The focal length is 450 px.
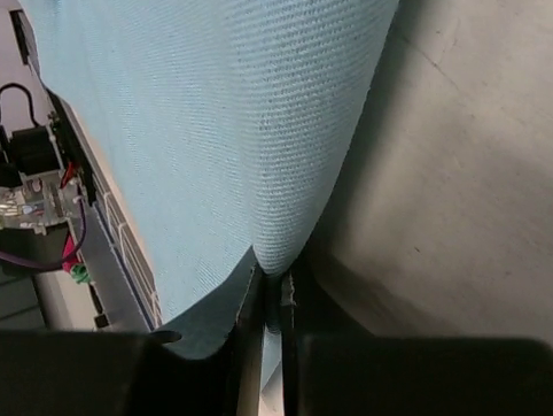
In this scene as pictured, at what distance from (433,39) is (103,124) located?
0.838ft

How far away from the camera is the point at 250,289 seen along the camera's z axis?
0.347 feet

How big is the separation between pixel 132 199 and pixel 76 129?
319mm

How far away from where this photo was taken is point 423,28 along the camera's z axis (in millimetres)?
80

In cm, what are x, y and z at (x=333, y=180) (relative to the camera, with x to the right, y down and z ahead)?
(1.4, -0.7, 10.8)

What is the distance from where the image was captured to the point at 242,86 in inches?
3.89

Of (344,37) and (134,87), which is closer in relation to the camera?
(344,37)

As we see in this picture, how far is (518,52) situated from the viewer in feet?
0.218

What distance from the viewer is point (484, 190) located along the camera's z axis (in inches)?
3.09

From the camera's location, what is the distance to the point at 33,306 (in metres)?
2.601

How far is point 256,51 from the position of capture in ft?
0.298

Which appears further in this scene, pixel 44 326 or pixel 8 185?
pixel 44 326

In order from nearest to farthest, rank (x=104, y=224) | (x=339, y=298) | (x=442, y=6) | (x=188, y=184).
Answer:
(x=442, y=6) → (x=339, y=298) → (x=188, y=184) → (x=104, y=224)

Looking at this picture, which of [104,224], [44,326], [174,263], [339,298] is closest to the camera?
[339,298]

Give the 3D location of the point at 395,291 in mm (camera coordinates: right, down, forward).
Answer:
(29, 20, 109)

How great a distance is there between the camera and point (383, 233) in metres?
0.107

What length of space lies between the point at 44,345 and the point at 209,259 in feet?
0.531

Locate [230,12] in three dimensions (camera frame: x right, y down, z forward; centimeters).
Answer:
(-0.9, -4.0, 9.2)

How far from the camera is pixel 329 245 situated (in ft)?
0.424

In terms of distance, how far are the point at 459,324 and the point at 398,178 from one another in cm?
3.4

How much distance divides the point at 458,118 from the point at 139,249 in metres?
0.372

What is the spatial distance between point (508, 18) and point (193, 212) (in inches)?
6.00

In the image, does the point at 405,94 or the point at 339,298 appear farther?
the point at 339,298
